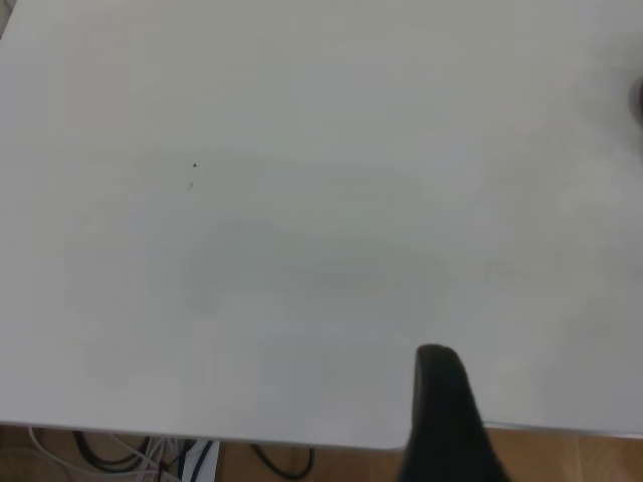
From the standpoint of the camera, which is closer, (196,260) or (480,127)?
(196,260)

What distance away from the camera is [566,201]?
548mm

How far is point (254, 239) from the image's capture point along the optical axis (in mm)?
534

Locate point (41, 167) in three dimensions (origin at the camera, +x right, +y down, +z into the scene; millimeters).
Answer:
(-262, -74, 568)

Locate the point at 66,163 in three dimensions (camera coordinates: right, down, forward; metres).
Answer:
(-0.240, -0.078, 0.570)

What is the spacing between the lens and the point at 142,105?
598 millimetres

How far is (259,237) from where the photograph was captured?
1.756 ft

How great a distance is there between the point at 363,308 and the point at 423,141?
177 millimetres

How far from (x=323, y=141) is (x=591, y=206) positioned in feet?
0.810

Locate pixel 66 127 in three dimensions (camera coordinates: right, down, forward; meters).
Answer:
(-0.247, -0.115, 0.588)

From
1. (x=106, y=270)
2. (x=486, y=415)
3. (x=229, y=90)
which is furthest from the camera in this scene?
(x=229, y=90)

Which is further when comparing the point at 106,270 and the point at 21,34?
the point at 21,34

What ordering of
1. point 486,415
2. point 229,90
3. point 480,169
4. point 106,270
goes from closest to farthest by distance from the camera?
point 486,415
point 106,270
point 480,169
point 229,90

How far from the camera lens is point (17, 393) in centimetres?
47.9

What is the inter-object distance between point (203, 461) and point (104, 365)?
105.7cm

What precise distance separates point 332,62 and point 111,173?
0.240 meters

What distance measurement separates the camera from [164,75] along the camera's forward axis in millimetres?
614

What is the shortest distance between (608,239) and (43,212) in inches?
19.33

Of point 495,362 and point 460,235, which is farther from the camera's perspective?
point 460,235

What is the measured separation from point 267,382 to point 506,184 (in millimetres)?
275

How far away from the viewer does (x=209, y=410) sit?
18.57 inches

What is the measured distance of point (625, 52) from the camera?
62.1cm

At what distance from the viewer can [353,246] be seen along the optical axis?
1.741ft
